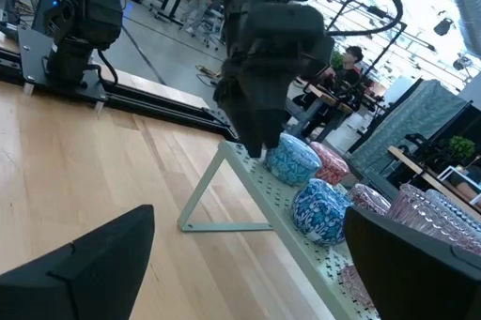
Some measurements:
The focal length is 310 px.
how much left or right till im lined up with the blue patterned holder @ (293, 162)
To be in line with the blue patterned holder @ (293, 162), the fingertips should slide 6.6 cm to the right.

What distance along the pointing axis separates the jaws from the blue patterned holder @ (293, 162)?
The along-axis distance from the fingertips to the blue patterned holder @ (293, 162) works out to 22.3 cm.

